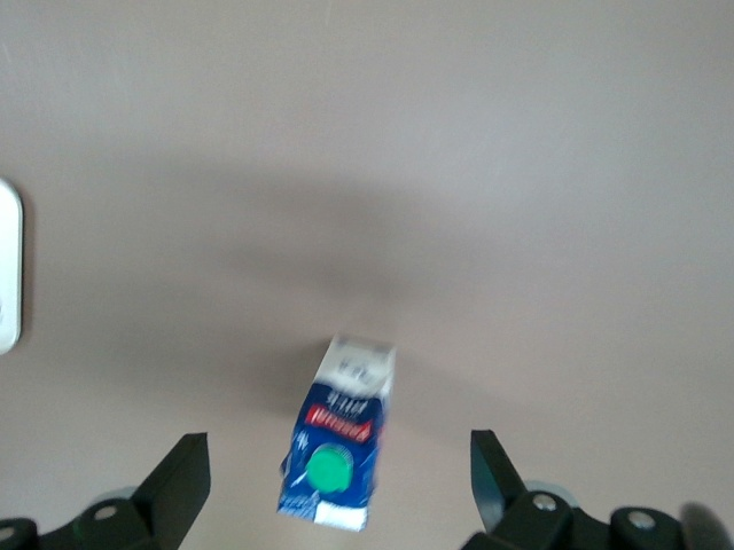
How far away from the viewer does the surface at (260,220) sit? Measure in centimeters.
50.5 centimeters, roughly.
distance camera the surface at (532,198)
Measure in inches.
Looks like 18.7 inches.
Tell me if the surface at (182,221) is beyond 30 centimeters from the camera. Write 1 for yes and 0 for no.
1
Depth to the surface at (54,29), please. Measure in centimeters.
The camera is 47.4 centimeters from the surface at (54,29).
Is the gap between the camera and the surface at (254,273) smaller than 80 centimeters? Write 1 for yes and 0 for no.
1
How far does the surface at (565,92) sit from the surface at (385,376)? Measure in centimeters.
About 34.7 centimeters apart.
